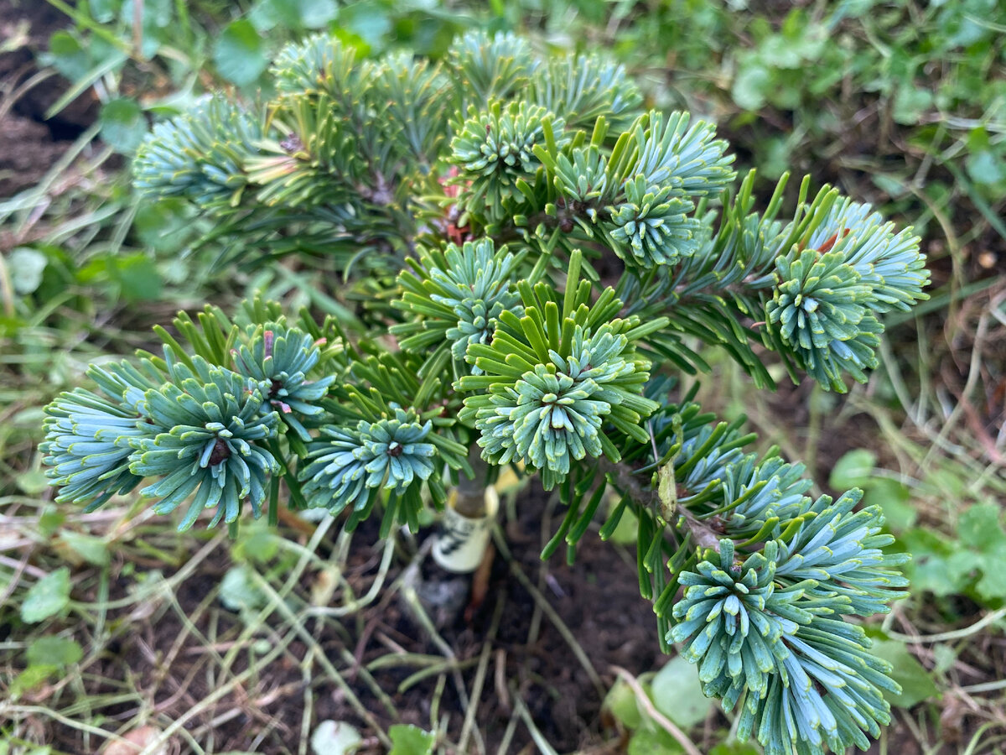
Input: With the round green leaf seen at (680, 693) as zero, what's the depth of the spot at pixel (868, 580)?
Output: approx. -8.1 cm
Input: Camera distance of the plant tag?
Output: approx. 21.9 cm
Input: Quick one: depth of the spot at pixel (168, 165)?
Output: approx. 17.1 cm
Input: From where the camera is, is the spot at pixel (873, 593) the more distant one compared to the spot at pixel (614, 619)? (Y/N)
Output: N
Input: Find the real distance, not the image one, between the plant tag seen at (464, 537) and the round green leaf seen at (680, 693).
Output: approx. 7.8 cm
